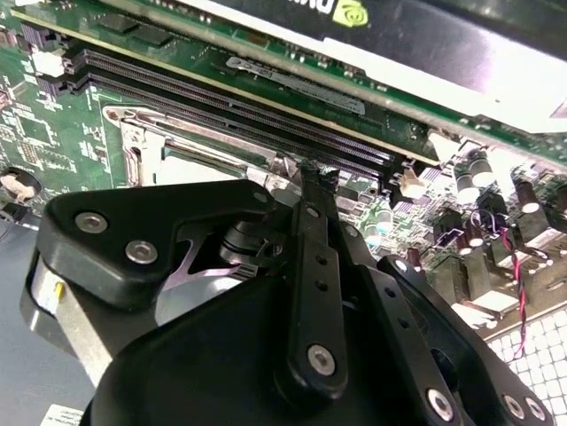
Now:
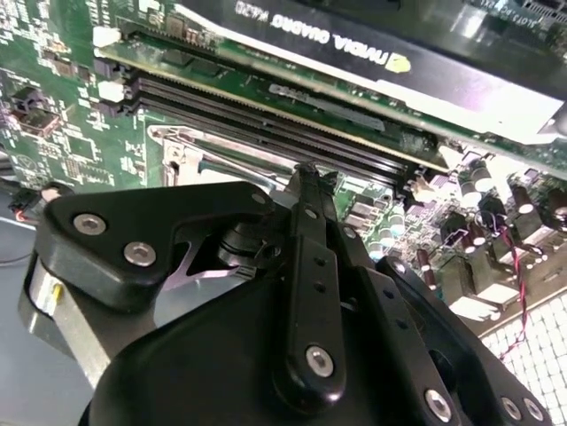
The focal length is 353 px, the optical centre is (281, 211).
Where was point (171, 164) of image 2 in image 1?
[132, 150]
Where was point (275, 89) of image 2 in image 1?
[235, 62]
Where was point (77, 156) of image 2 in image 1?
[33, 140]
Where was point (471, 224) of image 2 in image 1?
[468, 223]
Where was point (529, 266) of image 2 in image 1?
[531, 271]
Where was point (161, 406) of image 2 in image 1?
on the gripper
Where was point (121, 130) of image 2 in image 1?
[76, 111]
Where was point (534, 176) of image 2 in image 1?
[542, 170]
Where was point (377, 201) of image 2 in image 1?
[363, 195]
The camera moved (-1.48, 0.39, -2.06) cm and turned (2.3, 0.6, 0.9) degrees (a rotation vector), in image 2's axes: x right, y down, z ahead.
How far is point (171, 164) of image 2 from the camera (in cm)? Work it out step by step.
In image 1: (132, 150)
Lens distortion: small
With the camera's turn undone = (132, 150) rotated by (-2.3, -0.6, -0.9) degrees = (128, 167)
Shift in x = 128 - 171 = -43 px
Pixels from centre = 128 - 281 = -153 px
Depth = (focal length · move right - pixels from centre · move ahead) / shift = (353 · (-1.48) - (-153) · (-2.06)) / (-43) = (-522.44 - 315.18) / (-43) = -837.62 / (-43) = 19.5 cm
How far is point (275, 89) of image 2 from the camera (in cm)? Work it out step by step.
In image 1: (235, 62)
Lens distortion: small
With the camera's turn undone = (235, 62) rotated by (-2.3, -0.6, -0.9) degrees = (230, 79)
Shift in x = 230 - 275 = -45 px
Pixels from centre = 230 - 281 = -51 px
Depth = (focal length · move right - pixels from centre · move ahead) / shift = (353 · (-1.48) - (-51) · (-2.06)) / (-45) = (-522.44 - 105.06) / (-45) = -627.5 / (-45) = 13.9 cm
